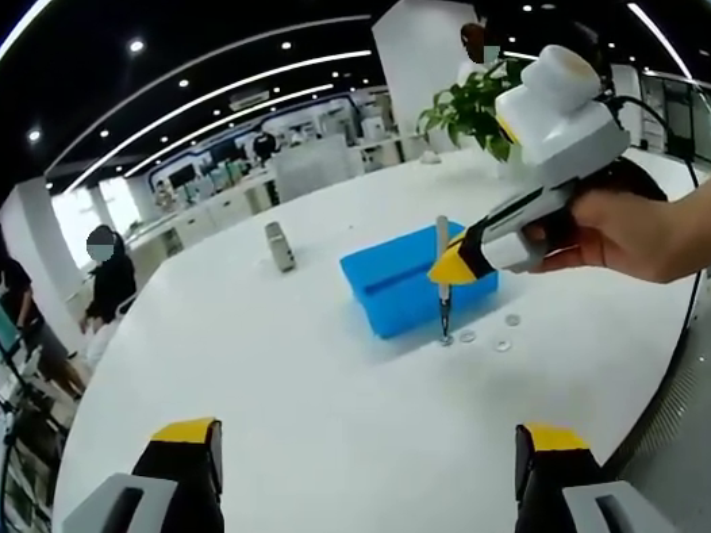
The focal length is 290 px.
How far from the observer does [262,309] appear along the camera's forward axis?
0.427 meters

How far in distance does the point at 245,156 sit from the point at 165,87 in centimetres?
188.1

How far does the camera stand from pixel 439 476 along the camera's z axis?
0.155m

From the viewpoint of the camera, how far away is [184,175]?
3979 millimetres

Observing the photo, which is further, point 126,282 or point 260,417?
point 126,282

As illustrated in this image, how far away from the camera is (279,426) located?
9.13 inches

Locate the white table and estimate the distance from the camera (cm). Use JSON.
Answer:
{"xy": [303, 397], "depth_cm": 25.8}

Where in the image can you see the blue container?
(396,290)

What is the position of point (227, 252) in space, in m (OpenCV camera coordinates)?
(-0.360, -0.043, 0.748)

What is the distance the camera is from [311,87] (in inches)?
157.07

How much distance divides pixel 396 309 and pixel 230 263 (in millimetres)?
521

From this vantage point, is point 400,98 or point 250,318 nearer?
point 250,318

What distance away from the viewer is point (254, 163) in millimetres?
4244

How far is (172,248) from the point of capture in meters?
2.953

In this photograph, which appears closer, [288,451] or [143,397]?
[288,451]

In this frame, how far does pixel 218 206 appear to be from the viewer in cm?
230.8

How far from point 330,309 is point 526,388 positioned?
0.852ft

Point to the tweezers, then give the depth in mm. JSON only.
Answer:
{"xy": [446, 315], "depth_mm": 260}

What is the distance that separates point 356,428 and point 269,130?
15.890 feet

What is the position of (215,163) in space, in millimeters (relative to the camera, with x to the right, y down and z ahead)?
(-2350, -1749, 4162)
